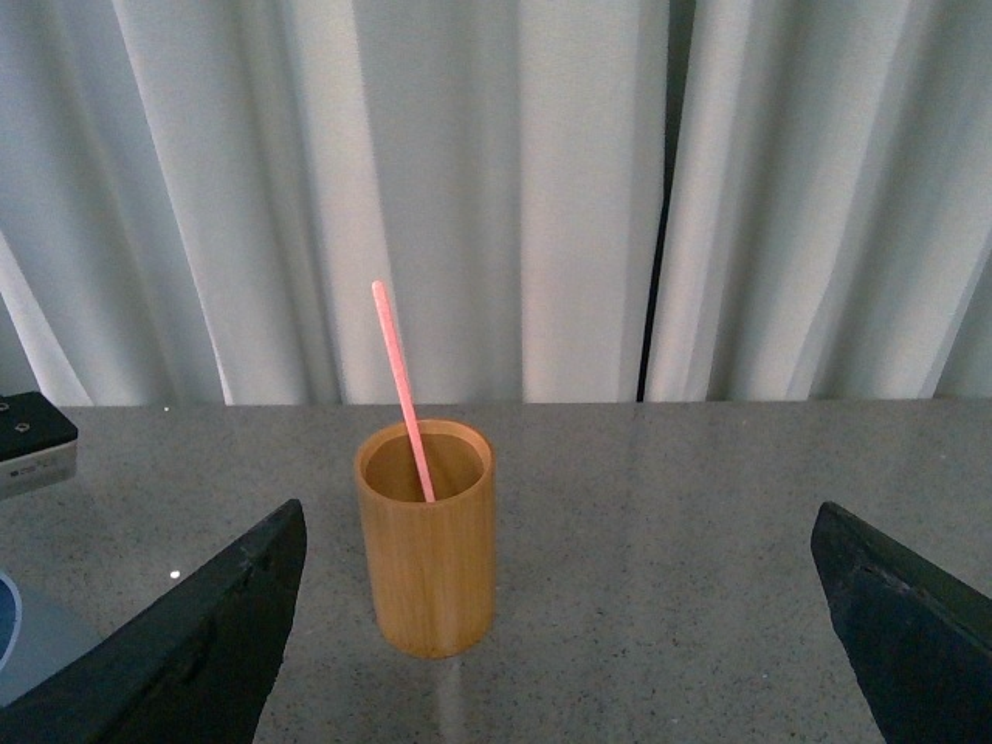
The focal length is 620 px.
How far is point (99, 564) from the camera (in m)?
0.458
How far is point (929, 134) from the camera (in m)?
0.543
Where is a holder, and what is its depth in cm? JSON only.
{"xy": [427, 540], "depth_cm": 33.4}
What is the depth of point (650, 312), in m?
0.629
